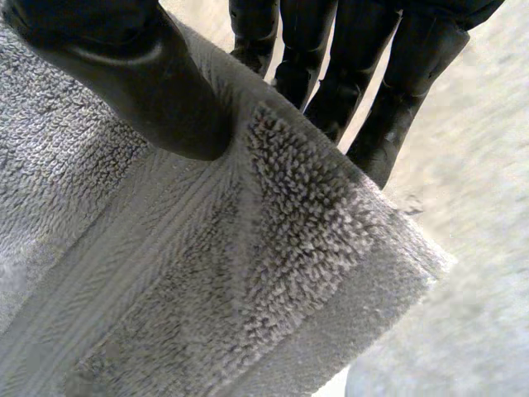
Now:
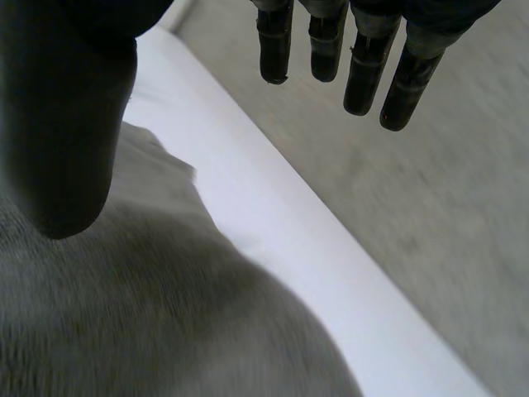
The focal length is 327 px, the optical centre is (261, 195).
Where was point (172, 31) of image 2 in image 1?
out of view
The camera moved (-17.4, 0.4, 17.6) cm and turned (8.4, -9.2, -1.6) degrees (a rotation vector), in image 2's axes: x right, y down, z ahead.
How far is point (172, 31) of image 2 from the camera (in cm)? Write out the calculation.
Same point in image 1: out of view, so can't triangulate
Depth by eye ≈ 84.9 cm
